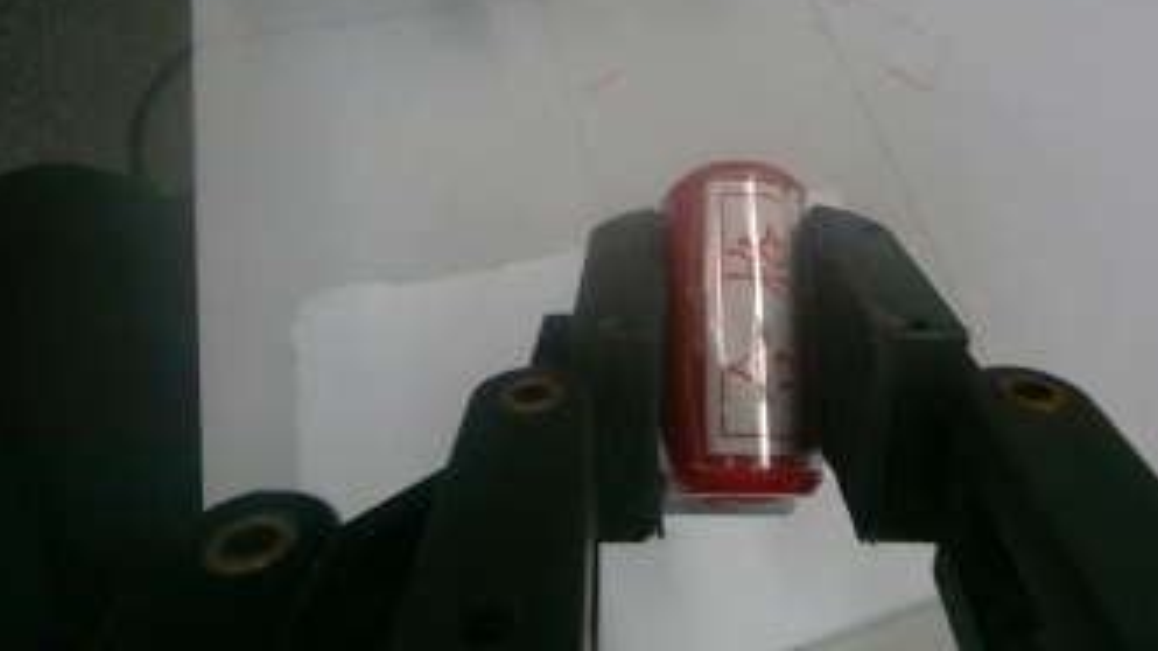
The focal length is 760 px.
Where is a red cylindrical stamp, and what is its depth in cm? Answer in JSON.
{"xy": [736, 442], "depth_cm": 8.6}
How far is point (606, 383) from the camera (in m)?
0.075
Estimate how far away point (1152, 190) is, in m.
0.243
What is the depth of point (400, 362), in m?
0.190
